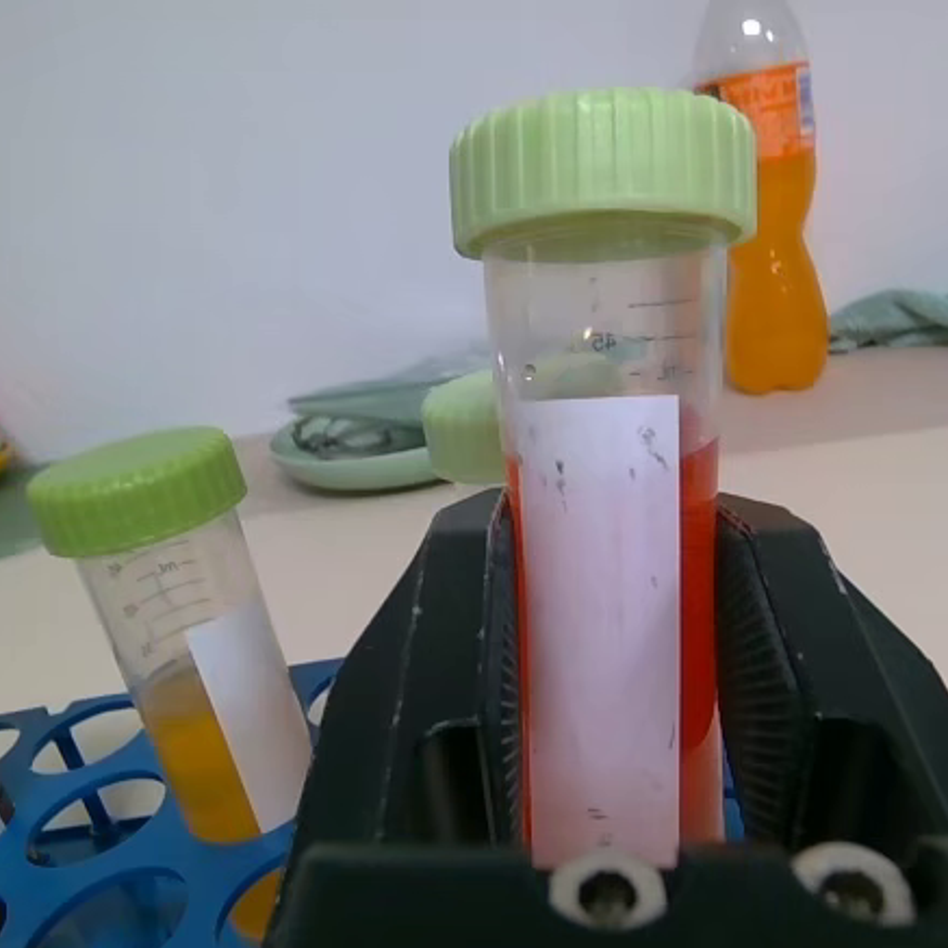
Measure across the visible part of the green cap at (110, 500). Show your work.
Actual size ≈ 3.3 cm
Endpoints: (39, 524), (235, 459)
Apparent size = √((235 - 39)² + (524 - 459)²) = 206 px
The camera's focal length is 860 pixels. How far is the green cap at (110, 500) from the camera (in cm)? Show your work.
Distance from the camera = focal length × actual size / apparent size = 860 × 3.3 / 206 = 13.8 cm
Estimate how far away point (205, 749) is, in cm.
15.5
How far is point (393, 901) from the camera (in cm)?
5.7
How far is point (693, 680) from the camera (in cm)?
9.5
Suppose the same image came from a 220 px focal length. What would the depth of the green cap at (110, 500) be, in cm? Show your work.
Distance from the camera = focal length × actual size / apparent size = 220 × 3.3 / 206 = 3.5 cm
